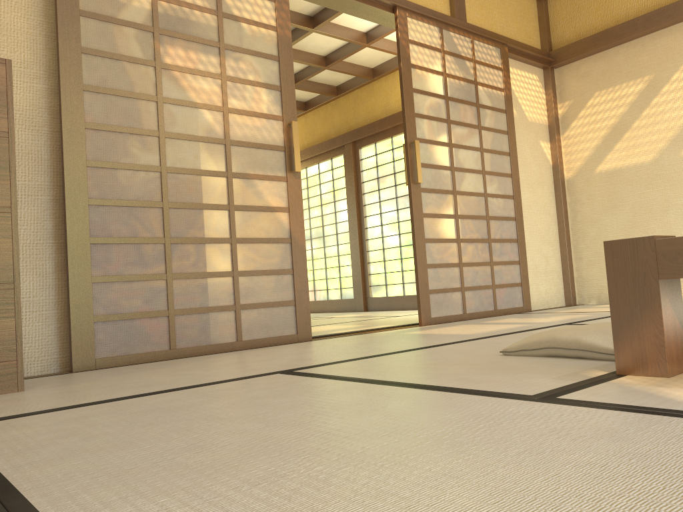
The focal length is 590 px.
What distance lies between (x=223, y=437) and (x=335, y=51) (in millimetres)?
6235

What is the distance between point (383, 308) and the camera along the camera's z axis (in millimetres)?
7382

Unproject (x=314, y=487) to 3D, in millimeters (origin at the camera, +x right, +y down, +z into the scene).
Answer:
(-37, 318, 814)

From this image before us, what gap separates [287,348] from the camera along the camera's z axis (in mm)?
3027

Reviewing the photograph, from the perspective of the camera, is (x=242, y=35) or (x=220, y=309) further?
(x=242, y=35)

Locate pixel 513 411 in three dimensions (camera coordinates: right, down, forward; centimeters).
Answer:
(35, 31, 119)

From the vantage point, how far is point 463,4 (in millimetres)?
4791

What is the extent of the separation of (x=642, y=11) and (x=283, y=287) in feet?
12.9

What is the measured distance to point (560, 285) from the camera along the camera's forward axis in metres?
5.40

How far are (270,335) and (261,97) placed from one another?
136 centimetres

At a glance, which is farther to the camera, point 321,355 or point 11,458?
point 321,355

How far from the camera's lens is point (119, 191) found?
283 cm

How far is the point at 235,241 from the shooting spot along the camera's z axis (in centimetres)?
320

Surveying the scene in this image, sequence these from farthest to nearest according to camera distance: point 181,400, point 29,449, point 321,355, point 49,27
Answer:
1. point 49,27
2. point 321,355
3. point 181,400
4. point 29,449

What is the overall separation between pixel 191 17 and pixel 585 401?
2815mm

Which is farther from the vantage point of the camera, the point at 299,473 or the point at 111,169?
the point at 111,169

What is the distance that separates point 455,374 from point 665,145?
4.05 metres

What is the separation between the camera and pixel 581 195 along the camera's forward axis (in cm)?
540

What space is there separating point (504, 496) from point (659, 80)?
5.09 meters

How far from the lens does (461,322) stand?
4.09 m

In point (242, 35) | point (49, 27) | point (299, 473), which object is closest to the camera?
point (299, 473)

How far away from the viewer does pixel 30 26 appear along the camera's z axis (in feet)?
9.00

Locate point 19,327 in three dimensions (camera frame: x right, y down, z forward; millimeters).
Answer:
(-1130, 252, 2076)
